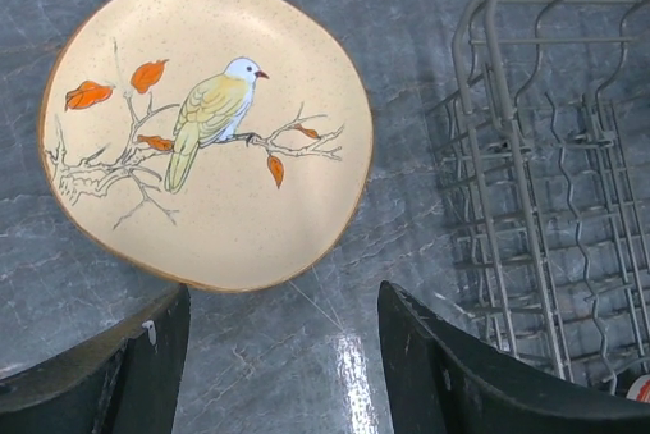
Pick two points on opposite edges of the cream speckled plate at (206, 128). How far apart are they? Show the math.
Physical size ~ 19.7 cm
Opposite edges: (56, 61), (358, 200)
Size in pixels = sqrt((358 - 56)**2 + (200 - 61)**2) = 332 px
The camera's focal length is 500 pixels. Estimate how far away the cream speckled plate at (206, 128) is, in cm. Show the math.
Depth = focal length * physical size / size in pixels = 500 * 19.7 / 332 = 29.7 cm
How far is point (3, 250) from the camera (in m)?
0.302
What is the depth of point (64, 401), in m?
0.070
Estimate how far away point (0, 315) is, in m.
0.297
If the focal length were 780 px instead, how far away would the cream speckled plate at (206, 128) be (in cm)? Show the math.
Depth = focal length * physical size / size in pixels = 780 * 19.7 / 332 = 46.3 cm
